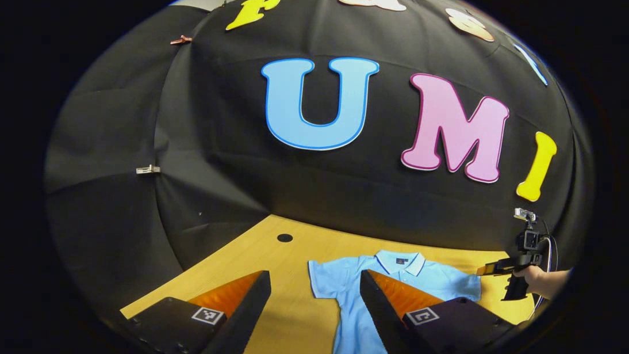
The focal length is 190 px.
Question: Please report the distance between the lens and point column 207, row 133. No need to be exact. Don't use digits.
Answer: Fifty-nine centimetres

Question: From the camera, how far is point column 423, row 113? No need to be exact. Don't use digits.
Answer: Thirty-eight centimetres

Question: In terms of depth, which comes first from the camera: point column 385, row 281 or point column 428, row 288?
Answer: Point column 385, row 281

Question: the depth at point column 407, row 122? No need to be exact. Don't use digits.
Answer: Forty-one centimetres

Question: Estimate the true distance between point column 407, row 122 and point column 385, row 281. No need to be exact. Don't use digits.
Answer: Forty-three centimetres

Question: What's the distance from my viewpoint to point column 193, row 290? No need to be exact. Don't use digits.
Answer: Twenty-seven centimetres

